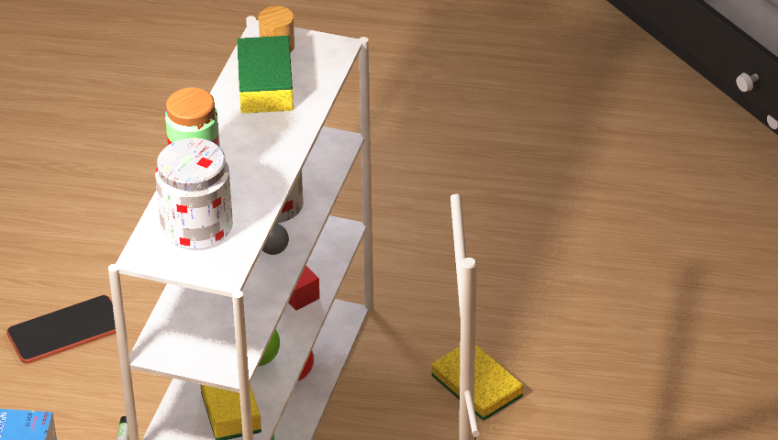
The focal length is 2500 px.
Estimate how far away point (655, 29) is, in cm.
392.9
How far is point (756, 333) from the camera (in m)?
3.479
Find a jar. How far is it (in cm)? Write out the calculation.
Location: (194, 193)
Opposite edges: (189, 138), (198, 248)
Size in pixels = √((198 − 189)² + (248 − 138)²) = 110 px
True size ≈ 12.8 cm
Distance from the camera = focal length × true size / size in pixels = 2500 × 12.8 / 110 = 290.9 cm
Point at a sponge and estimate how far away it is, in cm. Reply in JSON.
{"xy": [487, 381], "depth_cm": 338.3}
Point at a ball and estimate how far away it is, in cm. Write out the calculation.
Location: (276, 240)
Opposite edges: (271, 254), (284, 228)
Size in pixels = √((284 − 271)² + (254 − 228)²) = 29 px
True size ≈ 3.7 cm
Distance from the camera = focal length × true size / size in pixels = 2500 × 3.7 / 29 = 319.0 cm
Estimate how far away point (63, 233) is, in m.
3.641
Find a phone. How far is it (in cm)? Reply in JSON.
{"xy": [62, 329], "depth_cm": 348.6}
